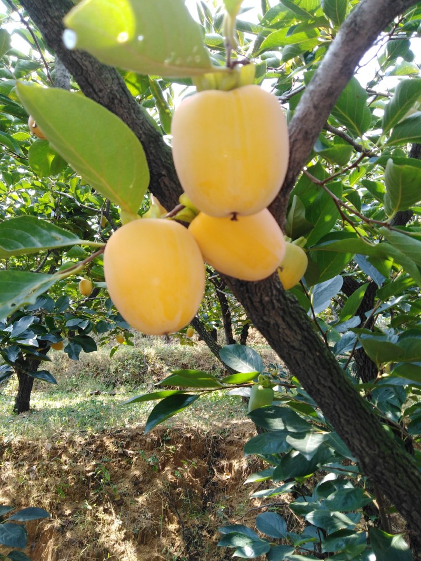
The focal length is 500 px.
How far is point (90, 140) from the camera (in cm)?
31.5
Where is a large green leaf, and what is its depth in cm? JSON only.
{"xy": [91, 143], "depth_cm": 31.6}
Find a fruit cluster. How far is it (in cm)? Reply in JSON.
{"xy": [225, 204], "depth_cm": 29.4}
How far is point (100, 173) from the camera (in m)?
0.330
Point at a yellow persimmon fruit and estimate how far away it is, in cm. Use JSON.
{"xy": [230, 149], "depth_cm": 28.2}
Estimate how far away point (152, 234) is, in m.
0.317
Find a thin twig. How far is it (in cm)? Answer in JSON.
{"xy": [349, 140], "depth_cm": 60.0}
